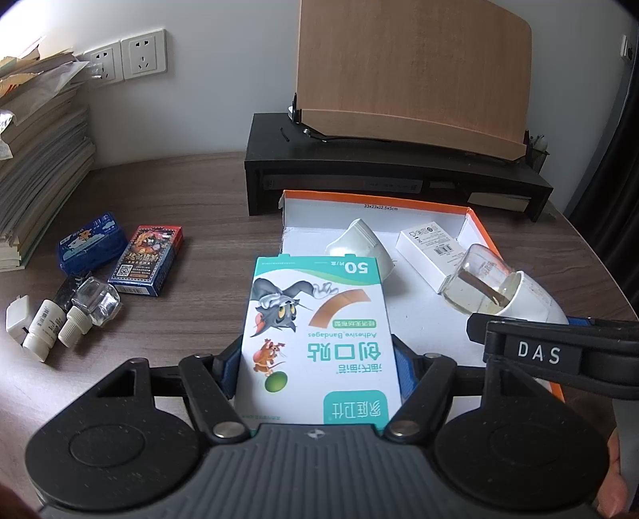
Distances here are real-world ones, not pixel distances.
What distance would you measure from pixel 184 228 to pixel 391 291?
0.255 m

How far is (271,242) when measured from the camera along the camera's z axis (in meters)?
0.334

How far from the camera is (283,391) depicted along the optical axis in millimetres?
112

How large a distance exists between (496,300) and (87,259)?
0.386 metres

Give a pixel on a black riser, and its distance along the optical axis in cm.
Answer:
[380, 168], 34.3 cm

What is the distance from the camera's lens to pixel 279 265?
6.32 inches

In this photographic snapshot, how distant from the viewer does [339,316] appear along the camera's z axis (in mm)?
137

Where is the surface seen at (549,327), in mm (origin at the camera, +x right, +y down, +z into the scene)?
(84, 20, 84)

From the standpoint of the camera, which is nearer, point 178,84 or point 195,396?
point 195,396

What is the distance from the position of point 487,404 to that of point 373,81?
0.396m

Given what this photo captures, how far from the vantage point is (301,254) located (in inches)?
12.57

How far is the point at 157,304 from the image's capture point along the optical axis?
261 millimetres

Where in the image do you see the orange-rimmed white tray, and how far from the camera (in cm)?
(376,198), 32.6 cm

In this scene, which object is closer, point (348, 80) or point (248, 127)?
point (348, 80)

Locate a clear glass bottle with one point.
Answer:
(98,304)

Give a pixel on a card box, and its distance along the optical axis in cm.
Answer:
(148, 256), 27.8 cm

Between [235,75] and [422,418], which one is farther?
[235,75]

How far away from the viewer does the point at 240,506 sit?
0.038 metres

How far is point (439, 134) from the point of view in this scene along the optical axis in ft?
1.213

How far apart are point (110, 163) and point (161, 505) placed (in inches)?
25.17

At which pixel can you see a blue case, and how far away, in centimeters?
(92, 240), 26.8 centimeters

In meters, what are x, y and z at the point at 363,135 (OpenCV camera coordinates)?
(0.058, -0.180, 0.360)
